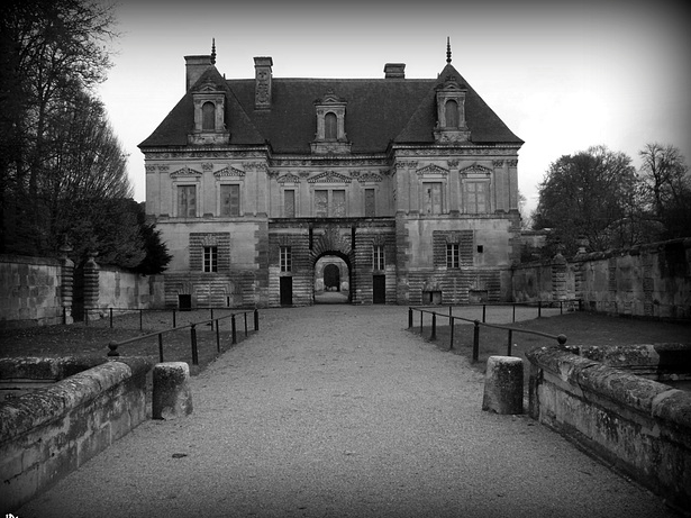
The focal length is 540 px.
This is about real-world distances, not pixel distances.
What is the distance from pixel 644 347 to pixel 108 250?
26266 mm

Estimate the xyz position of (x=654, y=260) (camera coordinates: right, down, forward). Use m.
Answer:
(9.72, 0.03, 16.99)

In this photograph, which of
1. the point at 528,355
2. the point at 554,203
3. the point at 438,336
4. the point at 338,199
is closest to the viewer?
the point at 528,355

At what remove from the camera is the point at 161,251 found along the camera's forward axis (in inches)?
1224

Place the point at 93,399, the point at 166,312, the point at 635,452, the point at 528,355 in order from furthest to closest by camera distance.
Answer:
the point at 166,312 > the point at 528,355 > the point at 93,399 > the point at 635,452

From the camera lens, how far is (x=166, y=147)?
1298 inches

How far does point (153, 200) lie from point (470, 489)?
32.0 meters

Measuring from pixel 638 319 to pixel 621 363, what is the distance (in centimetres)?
1355

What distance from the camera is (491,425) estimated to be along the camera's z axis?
618 cm

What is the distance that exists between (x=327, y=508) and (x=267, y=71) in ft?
124

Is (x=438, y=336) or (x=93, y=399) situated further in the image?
(x=438, y=336)

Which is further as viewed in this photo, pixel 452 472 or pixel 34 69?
pixel 34 69

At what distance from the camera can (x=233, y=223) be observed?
109 feet

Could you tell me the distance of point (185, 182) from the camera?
33.3 m

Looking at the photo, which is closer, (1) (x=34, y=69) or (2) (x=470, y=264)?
(1) (x=34, y=69)

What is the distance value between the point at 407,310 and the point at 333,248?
7.61 meters

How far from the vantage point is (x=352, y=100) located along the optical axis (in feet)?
129

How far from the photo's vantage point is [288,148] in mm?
36026

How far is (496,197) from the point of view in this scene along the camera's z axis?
3411cm

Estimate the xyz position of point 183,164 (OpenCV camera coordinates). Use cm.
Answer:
(-994, -580, 3324)

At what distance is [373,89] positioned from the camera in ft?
132

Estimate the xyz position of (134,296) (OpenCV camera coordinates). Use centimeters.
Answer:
(-1157, 203, 2958)

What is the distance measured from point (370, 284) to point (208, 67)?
17683 millimetres
